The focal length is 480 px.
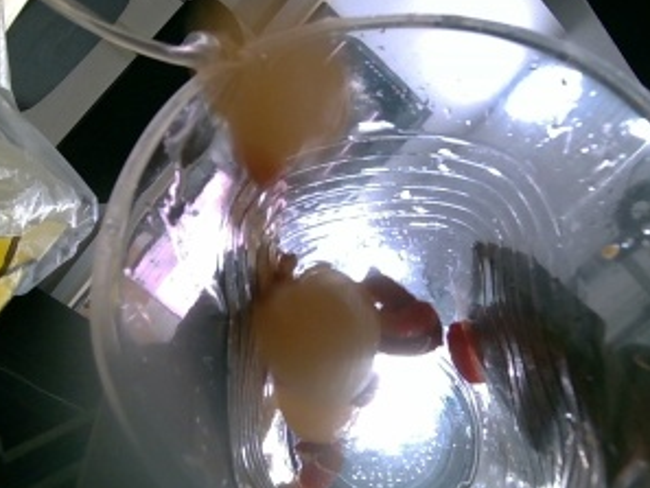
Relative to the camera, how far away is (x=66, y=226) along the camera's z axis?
0.864ft

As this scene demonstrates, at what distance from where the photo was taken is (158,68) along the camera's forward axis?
0.89 metres

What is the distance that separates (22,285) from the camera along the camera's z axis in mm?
271

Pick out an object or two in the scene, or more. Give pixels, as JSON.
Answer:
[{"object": "cup", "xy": [434, 259]}]

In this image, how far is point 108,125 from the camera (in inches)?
34.81

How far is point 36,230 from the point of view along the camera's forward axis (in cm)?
25.6

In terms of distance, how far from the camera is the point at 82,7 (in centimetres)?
88.2
